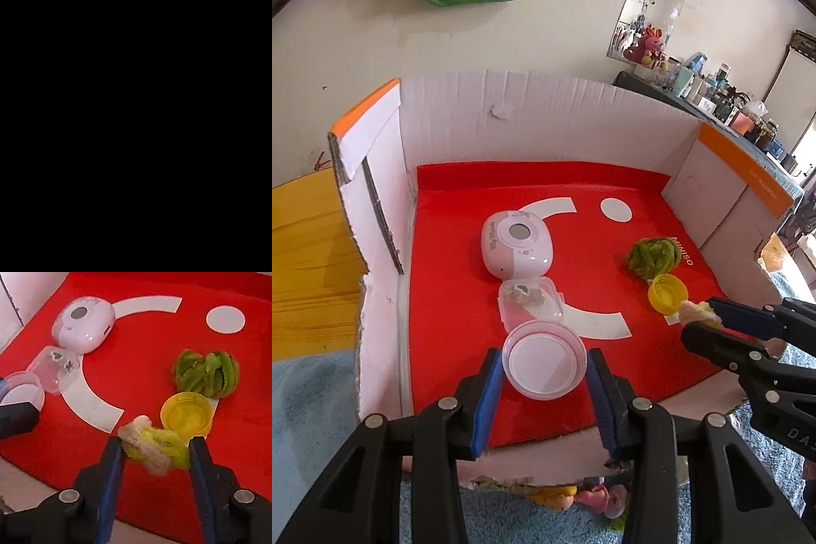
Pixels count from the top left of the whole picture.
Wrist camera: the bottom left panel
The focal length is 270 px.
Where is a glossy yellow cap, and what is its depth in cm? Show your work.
Pixel: (186, 414)
Edge pixels: (166, 400), (209, 429)
Size in pixels = sqrt((209 - 166)^2 + (429 - 400)^2) = 52 px
True size ≈ 3.1 cm
Distance from the camera = focal length * true size / size in pixels = 270 * 3.1 / 52 = 16.1 cm
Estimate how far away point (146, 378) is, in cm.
18.6
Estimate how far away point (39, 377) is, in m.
0.184
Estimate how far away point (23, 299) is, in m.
0.232
